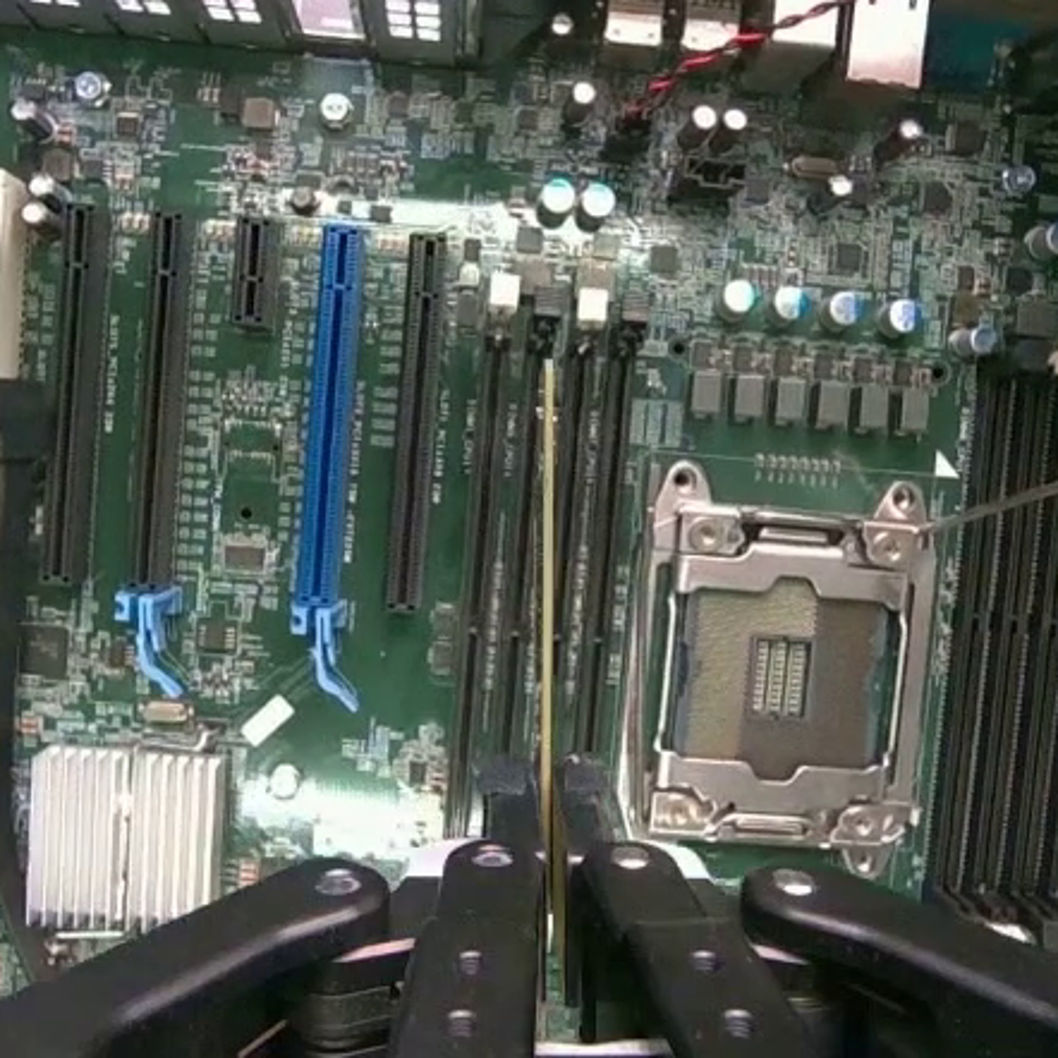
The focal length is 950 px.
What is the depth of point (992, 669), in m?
0.24
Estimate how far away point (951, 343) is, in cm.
23.7
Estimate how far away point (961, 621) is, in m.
0.24
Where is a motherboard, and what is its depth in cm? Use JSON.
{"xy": [312, 309], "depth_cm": 23.1}
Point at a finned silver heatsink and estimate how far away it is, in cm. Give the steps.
Location: (125, 819)
Opposite edges: (28, 836), (220, 843)
Size in the image = √((220 − 28)² + (843 − 836)²) = 192 px
Actual size ≈ 4.5 cm
Distance = focal length × actual size / size in the image = 950 × 4.5 / 192 = 22.3 cm
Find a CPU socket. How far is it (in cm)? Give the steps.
Location: (779, 621)
Opposite edges: (763, 841), (793, 510)
Size in the image = √((793 − 763)² + (841 − 510)²) = 332 px
Actual size ≈ 8.4 cm
Distance = focal length × actual size / size in the image = 950 × 8.4 / 332 = 24.0 cm
